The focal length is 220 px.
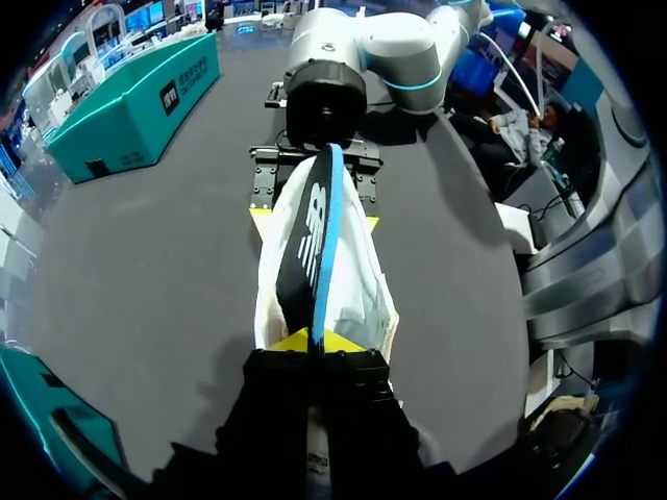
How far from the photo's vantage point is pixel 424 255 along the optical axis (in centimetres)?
25.8

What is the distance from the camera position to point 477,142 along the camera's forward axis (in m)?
1.208

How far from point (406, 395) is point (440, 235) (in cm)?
20.7

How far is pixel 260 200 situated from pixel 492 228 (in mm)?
362

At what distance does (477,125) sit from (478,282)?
1581 millimetres

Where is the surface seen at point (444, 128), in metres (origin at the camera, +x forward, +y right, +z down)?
(0.408, 0.278, -0.284)

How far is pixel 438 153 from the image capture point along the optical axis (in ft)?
1.165

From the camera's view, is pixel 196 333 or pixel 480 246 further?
pixel 480 246

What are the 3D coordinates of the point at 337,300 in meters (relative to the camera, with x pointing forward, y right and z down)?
(0.142, 0.007, 0.034)

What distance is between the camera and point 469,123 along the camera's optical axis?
1.160 metres

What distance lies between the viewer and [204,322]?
0.634 ft

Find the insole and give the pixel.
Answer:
(317,233)

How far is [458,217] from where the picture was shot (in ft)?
0.966

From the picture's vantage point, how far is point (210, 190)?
257 millimetres

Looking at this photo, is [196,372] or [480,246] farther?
[480,246]

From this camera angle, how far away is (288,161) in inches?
8.13

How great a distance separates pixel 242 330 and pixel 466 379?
26.8cm

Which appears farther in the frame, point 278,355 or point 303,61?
point 303,61
